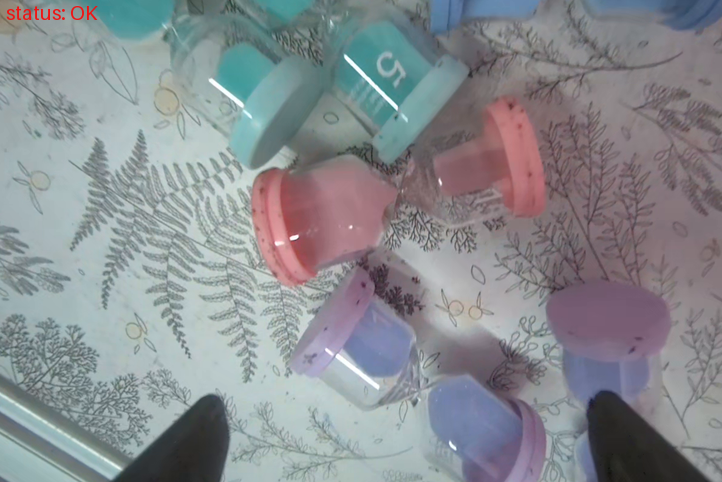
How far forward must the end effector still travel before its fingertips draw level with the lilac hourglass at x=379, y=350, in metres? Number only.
0.049
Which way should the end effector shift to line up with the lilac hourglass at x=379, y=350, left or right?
left
